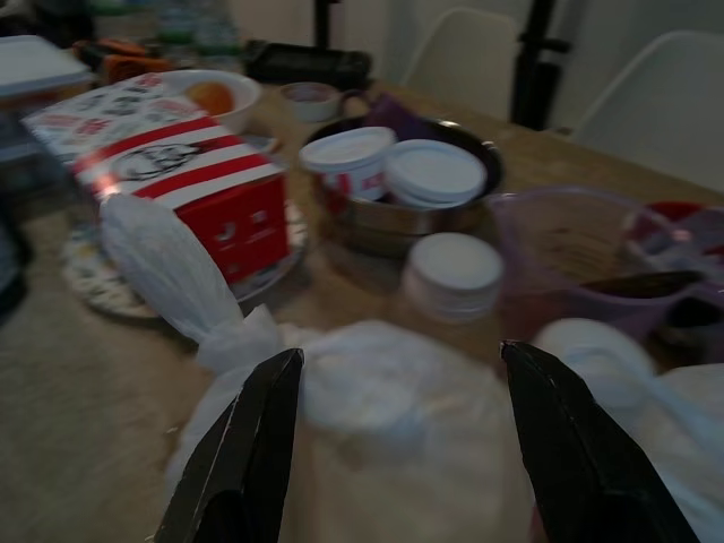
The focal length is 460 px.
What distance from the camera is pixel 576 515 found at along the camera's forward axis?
0.070m

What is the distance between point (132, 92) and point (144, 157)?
0.118 m

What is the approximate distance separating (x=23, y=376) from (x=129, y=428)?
0.089m

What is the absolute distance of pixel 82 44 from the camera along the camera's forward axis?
24.11 inches

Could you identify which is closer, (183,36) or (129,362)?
(129,362)

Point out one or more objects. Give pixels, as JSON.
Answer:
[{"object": "small white-lidded jar", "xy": [455, 261]}]

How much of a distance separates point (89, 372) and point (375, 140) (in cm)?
26.1

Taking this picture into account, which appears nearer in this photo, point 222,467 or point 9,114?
point 222,467

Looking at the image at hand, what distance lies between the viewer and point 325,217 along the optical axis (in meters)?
0.430

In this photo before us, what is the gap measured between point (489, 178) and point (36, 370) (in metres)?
0.368

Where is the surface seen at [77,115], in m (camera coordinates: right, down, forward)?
(-0.224, -0.119, 0.357)

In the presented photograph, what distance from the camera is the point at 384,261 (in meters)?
0.386

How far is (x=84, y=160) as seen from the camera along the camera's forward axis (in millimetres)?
310

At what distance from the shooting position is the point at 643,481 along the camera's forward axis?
0.221 feet

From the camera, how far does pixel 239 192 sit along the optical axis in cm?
29.2

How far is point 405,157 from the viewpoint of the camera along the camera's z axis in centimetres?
35.7

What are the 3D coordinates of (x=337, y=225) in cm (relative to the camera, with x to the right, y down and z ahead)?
(-2.0, -3.4, 37.6)

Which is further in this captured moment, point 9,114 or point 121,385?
point 9,114
